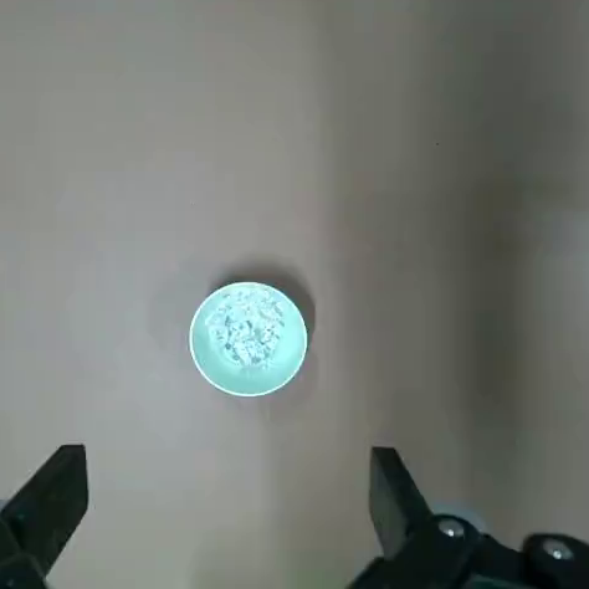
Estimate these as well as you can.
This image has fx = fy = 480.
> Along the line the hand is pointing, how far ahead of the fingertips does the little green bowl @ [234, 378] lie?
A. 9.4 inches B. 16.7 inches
B
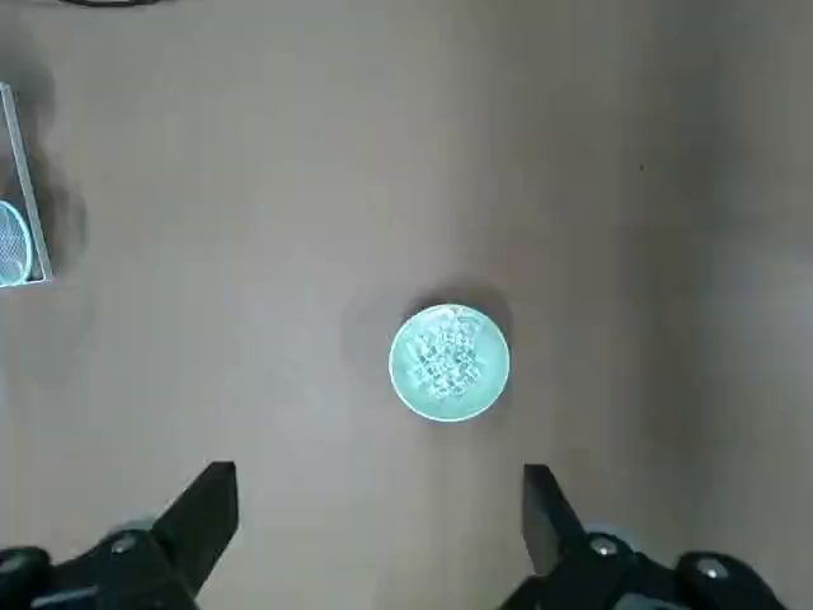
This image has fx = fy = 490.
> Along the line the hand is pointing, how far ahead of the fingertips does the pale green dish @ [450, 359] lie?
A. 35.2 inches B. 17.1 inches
B
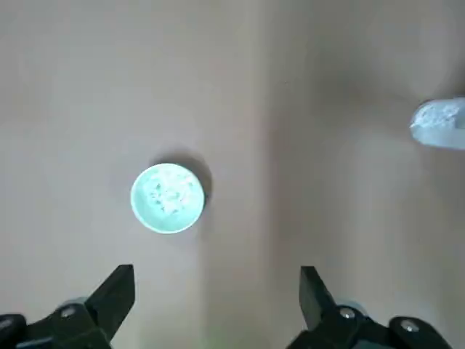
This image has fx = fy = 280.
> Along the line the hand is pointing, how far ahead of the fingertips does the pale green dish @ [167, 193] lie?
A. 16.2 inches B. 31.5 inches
A
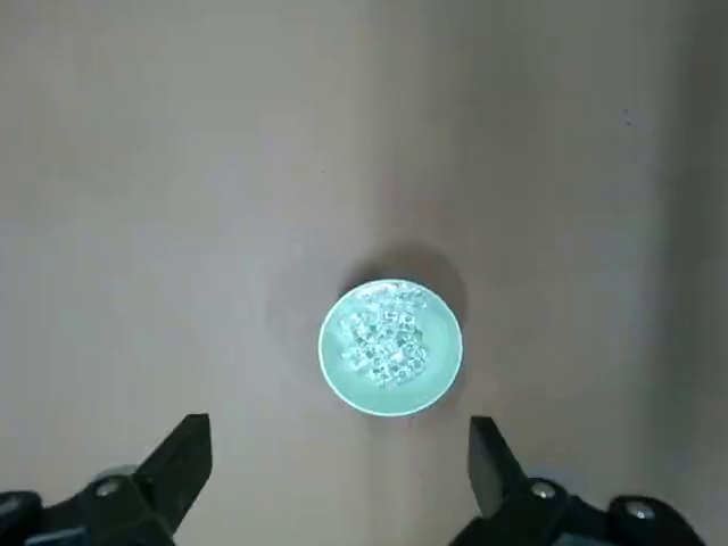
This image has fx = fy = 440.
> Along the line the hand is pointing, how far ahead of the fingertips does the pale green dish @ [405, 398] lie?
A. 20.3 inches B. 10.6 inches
B
